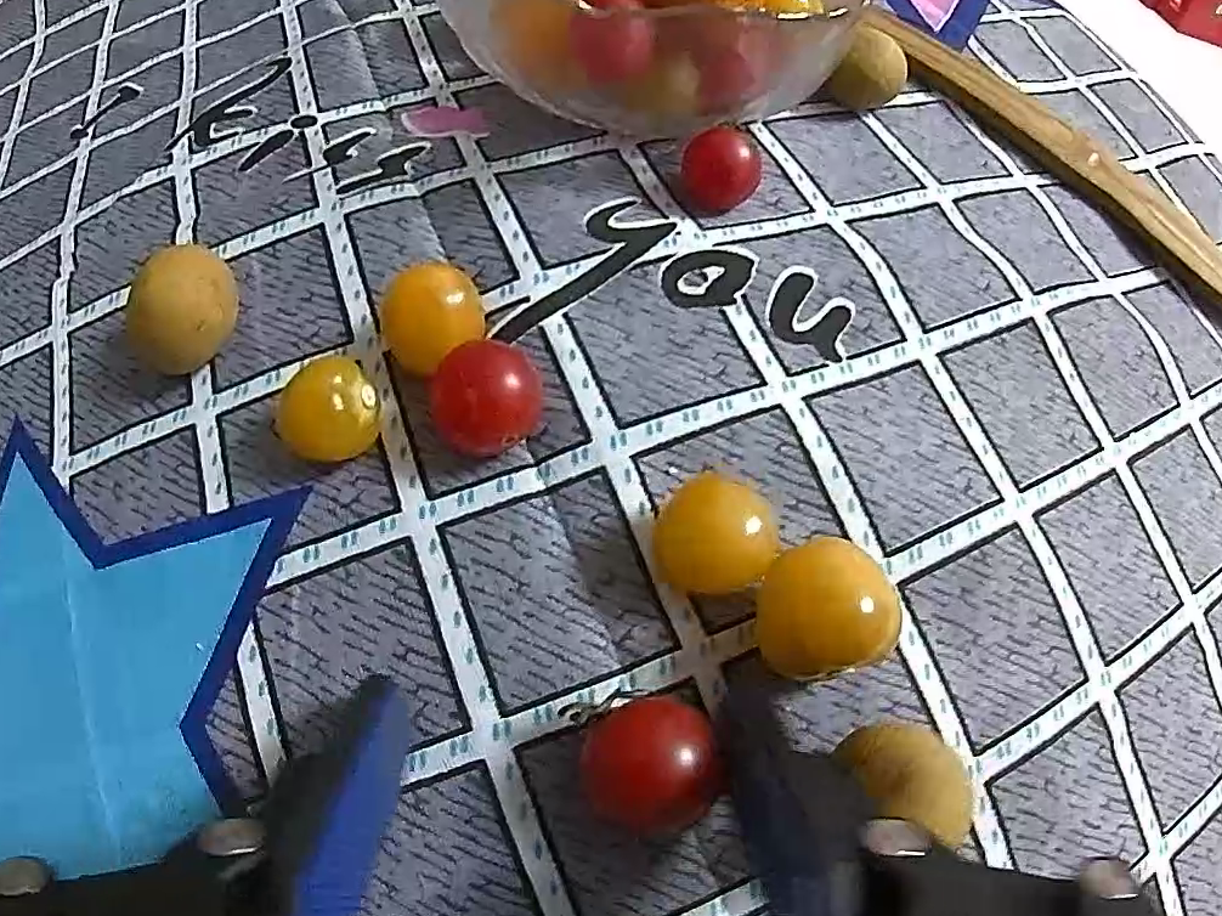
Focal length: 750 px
Query: Suppose this picture is shown in an ordinary, unmirrored preview. Does the red cherry tomato @ (650, 764) appear on the right or left side of the brown longan?
[A] right [B] left
Result: [B]
Query: A lid slides in horizontally and hides the red cherry tomato @ (650, 764) only after hiding the brown longan. From which side of the image does it enter: left or right?
[A] left [B] right
Result: [B]
